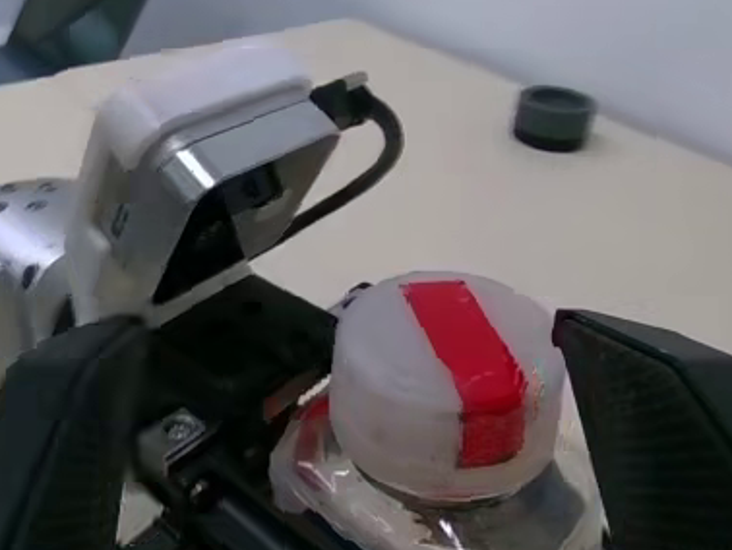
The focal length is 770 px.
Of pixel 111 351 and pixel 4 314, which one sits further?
pixel 4 314

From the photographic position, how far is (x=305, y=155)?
158 mm

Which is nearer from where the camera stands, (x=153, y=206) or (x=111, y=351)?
(x=111, y=351)

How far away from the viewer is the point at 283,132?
152 millimetres

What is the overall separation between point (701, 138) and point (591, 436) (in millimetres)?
707

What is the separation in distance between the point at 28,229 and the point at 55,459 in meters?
0.172

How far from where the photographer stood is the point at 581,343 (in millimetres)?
105

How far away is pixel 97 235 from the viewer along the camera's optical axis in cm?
15.8

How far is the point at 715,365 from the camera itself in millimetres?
84

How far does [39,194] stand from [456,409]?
170 millimetres

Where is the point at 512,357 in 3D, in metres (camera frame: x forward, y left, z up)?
(0.129, -0.024, -0.014)

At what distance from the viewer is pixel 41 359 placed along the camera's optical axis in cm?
8.1

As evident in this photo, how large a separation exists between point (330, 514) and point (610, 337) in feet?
0.225

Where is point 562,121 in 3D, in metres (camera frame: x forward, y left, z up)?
(0.683, -0.168, 0.133)

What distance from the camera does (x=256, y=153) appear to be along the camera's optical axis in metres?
0.146

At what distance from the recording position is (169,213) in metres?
0.143

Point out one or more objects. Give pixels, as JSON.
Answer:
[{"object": "whitish-pink cap", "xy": [444, 353]}]

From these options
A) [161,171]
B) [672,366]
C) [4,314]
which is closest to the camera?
[672,366]
